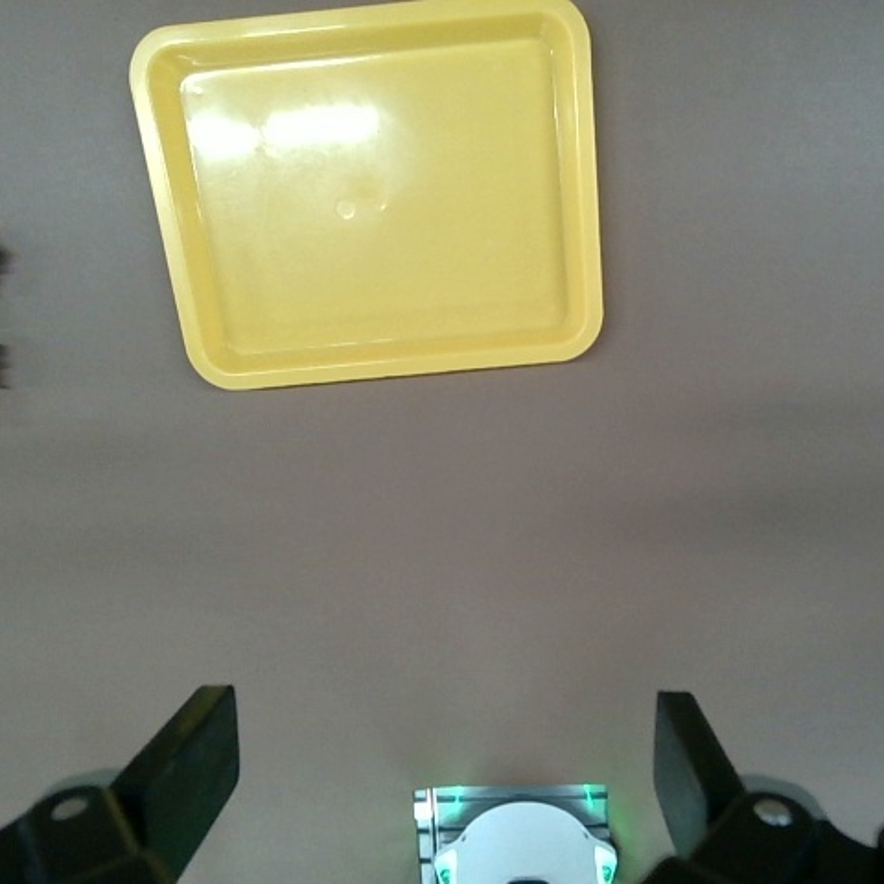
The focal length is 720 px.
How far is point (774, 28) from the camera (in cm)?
52.7
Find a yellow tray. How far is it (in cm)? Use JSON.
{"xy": [577, 341], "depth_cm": 57.3}
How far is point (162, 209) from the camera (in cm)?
54.1
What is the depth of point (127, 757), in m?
0.71
